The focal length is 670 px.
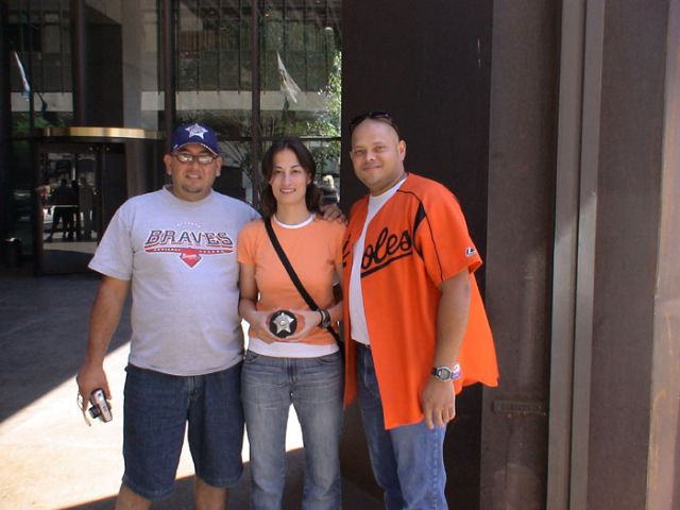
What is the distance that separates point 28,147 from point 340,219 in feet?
44.3

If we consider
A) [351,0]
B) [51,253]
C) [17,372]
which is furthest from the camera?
[51,253]

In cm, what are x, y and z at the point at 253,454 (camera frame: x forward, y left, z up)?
(262, 34, -78)

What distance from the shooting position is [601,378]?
2717 millimetres

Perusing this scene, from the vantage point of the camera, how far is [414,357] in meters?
2.32

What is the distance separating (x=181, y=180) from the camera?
270 centimetres

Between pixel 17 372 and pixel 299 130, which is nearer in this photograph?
pixel 17 372

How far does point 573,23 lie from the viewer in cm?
260

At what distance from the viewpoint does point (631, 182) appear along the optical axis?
8.63ft

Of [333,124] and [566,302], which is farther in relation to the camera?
[333,124]

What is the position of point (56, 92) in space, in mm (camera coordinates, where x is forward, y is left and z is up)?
(13531, 5695, 3259)

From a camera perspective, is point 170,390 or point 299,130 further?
point 299,130

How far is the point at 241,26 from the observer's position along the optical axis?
1286 cm

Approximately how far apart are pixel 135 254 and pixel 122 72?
11385 millimetres

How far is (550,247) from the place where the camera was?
9.06ft

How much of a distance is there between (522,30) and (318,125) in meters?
9.97

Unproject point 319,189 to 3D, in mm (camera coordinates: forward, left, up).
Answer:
(2656, 82, 258)

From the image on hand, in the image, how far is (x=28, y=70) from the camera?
13.8 meters

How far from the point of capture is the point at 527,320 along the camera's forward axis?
111 inches

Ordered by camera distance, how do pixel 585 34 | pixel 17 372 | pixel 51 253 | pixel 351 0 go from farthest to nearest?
pixel 51 253
pixel 17 372
pixel 351 0
pixel 585 34

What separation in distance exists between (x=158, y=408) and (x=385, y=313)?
104 centimetres

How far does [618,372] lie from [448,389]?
89 cm

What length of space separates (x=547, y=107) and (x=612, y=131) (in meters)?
0.27
